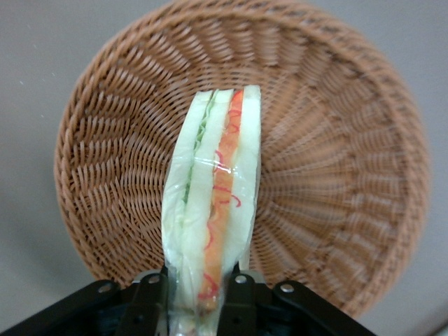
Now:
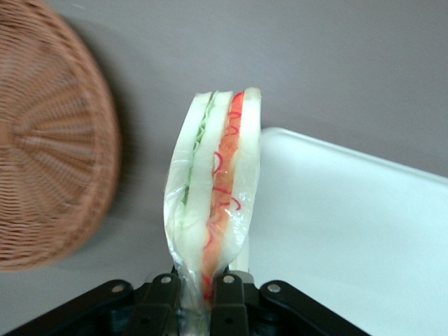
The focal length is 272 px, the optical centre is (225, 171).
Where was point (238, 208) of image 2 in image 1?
moved
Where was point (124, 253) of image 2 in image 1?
out of view
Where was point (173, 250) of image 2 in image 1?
moved
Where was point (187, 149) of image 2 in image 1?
moved
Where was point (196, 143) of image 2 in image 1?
moved
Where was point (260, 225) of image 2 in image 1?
out of view
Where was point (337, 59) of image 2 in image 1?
out of view
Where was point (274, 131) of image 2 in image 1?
out of view
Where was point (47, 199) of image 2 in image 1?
hidden
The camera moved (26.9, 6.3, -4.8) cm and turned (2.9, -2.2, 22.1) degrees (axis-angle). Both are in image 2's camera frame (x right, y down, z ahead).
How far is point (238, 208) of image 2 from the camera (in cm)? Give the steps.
Match in image 1: it moved, so can't triangulate
Depth ~ 13.1 cm
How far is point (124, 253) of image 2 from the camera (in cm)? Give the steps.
Match in image 1: out of view, so can't triangulate
Depth ~ 33.5 cm
